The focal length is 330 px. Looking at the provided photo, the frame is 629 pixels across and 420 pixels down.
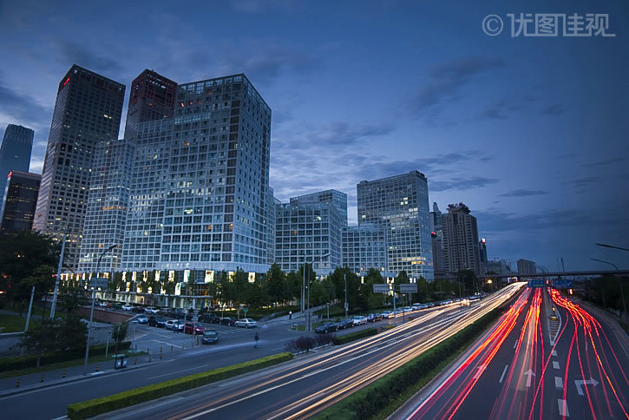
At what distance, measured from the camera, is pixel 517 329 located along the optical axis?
48719 millimetres

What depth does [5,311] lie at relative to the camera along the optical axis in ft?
223

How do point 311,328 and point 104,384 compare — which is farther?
point 311,328

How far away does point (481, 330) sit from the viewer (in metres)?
44.3

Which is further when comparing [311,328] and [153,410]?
[311,328]

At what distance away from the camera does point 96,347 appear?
121 feet

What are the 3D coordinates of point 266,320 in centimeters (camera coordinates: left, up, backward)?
(1032, -2392, -7106)

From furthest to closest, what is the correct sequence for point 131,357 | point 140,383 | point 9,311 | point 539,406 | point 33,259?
1. point 9,311
2. point 33,259
3. point 131,357
4. point 140,383
5. point 539,406

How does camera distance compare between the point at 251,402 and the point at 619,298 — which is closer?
the point at 251,402

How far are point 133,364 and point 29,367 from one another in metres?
8.42

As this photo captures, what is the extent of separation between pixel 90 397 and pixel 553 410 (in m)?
28.6

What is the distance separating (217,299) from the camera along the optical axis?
77.6m

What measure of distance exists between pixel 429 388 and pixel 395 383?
4.30m

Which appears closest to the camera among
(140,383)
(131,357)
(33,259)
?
(140,383)

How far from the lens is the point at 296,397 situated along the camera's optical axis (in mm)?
20531

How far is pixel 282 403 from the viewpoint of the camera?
63.3 ft

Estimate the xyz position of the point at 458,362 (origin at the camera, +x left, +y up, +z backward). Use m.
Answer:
(-12.70, -13.43, -28.98)

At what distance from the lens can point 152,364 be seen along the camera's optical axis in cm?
3180

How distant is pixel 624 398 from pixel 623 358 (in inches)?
570

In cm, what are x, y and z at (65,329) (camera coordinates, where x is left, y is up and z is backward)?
(2438, -1168, -3219)

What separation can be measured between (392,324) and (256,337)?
97.0 ft

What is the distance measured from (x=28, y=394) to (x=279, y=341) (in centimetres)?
2646

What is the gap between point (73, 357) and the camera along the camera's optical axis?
33188 millimetres
